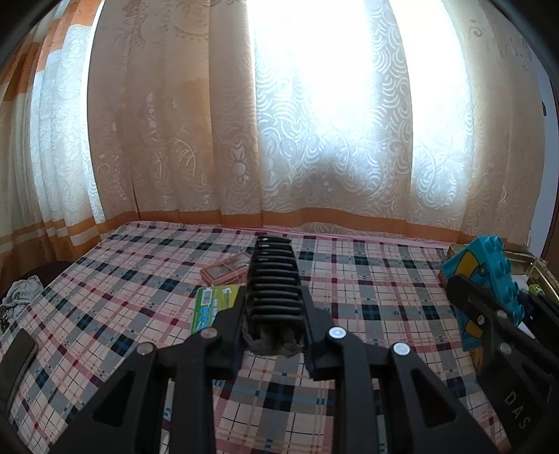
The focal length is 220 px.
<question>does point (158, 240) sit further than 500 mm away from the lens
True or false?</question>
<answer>false</answer>
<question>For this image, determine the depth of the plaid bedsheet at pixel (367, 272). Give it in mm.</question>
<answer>277 mm from the camera.</answer>
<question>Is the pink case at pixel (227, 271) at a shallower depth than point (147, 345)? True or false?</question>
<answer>false</answer>
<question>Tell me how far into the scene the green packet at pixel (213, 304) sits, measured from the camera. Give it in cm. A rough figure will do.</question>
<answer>The depth is 19 cm.</answer>
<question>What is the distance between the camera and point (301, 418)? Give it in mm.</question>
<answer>116 mm.</answer>
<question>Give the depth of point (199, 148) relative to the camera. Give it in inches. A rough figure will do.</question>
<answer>Roughly 14 in from the viewpoint.</answer>
